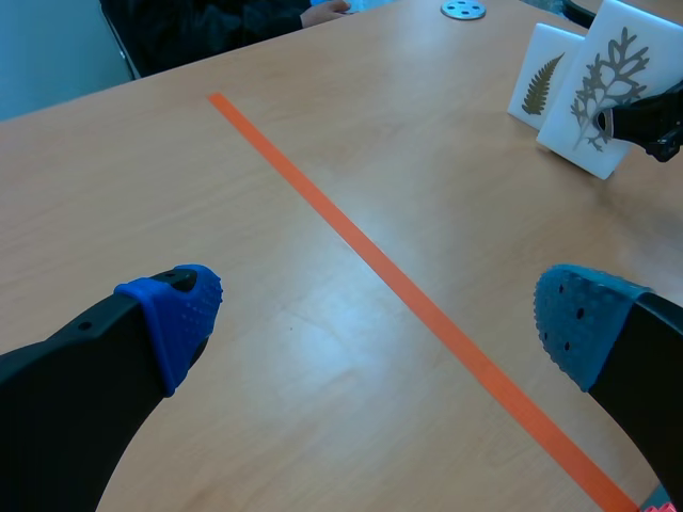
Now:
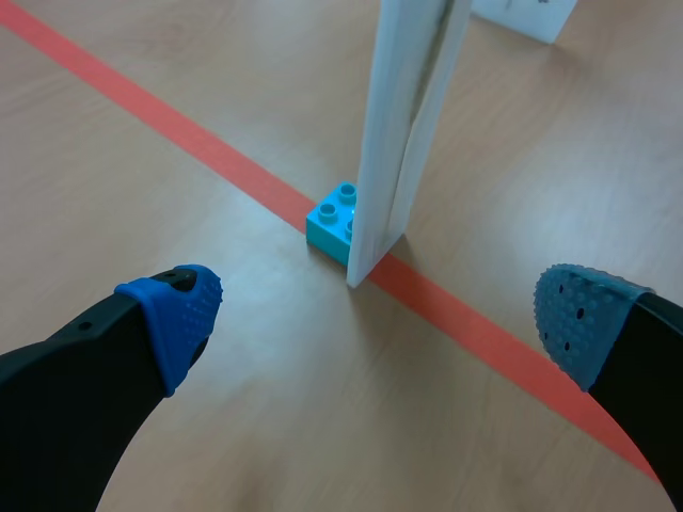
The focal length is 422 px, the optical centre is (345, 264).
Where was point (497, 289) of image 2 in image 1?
[512, 353]
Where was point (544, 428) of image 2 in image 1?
[519, 442]
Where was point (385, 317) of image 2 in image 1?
[435, 353]
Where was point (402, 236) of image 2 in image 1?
[457, 307]
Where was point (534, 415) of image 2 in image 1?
[515, 433]
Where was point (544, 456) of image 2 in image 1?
[515, 457]
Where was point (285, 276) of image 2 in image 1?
[381, 317]
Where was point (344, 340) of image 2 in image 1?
[407, 361]
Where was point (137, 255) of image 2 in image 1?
[300, 287]
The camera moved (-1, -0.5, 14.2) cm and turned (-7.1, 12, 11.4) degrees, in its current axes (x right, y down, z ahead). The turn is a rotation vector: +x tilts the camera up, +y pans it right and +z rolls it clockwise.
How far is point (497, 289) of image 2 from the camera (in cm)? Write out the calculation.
Same point in image 1: (512, 353)
Lens distortion: small
Corrected for the turn = (512, 353) rotated by (7.1, -12, -11.4) degrees = (423, 272)
Disparity in x = 423 - 497 = -74 px
Pixels from centre = 423 - 345 = 78 px
Depth = (focal length * move right - pixels from centre * move ahead) / disparity = (422 * (-1) - 78 * 14.2) / (-74) = (-422 - 1107.6) / (-74) = -1529.6 / (-74) = 20.7 cm
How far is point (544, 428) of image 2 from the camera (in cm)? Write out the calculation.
Same point in image 1: (519, 442)
Lens distortion: small
Corrected for the turn = (519, 442) rotated by (7.1, -12, -11.4) degrees = (442, 349)
Disparity in x = 442 - 544 = -102 px
Pixels from centre = 442 - 345 = 97 px
Depth = (focal length * move right - pixels from centre * move ahead) / disparity = (422 * (-1) - 97 * 14.2) / (-102) = (-422 - 1377.4) / (-102) = -1799.4 / (-102) = 17.6 cm
